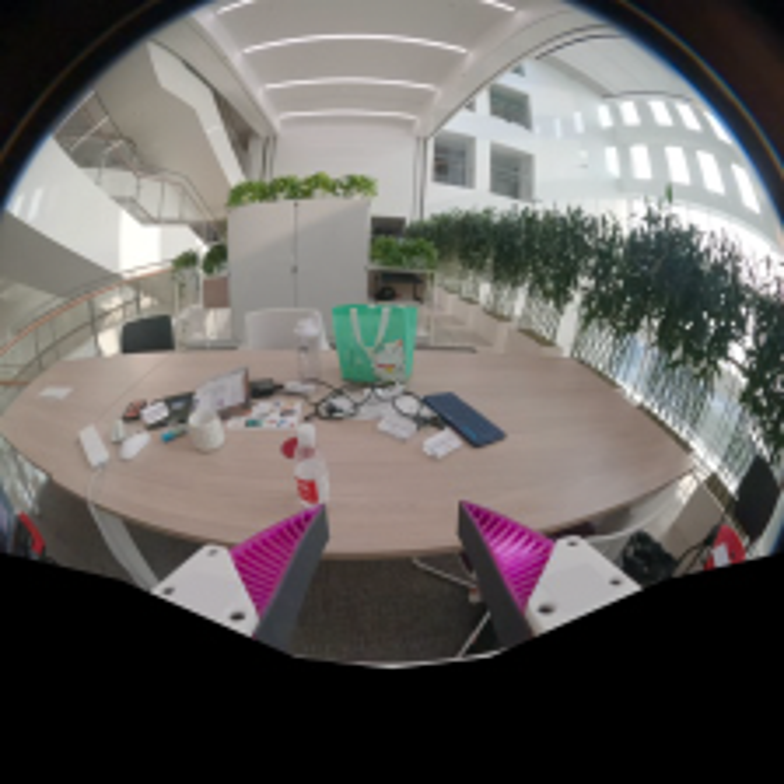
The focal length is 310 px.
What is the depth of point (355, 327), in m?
0.946
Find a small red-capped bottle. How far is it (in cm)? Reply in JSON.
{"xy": [309, 460], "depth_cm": 49.2}
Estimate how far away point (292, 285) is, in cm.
288.6
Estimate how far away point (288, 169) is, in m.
5.210
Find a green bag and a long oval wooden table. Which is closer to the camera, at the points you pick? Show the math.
Green bag: pixel (376, 341), depth ≈ 95.4 cm
Long oval wooden table: pixel (526, 449), depth ≈ 74.2 cm
Compare the depths: 74.2 < 95.4
Closer: long oval wooden table
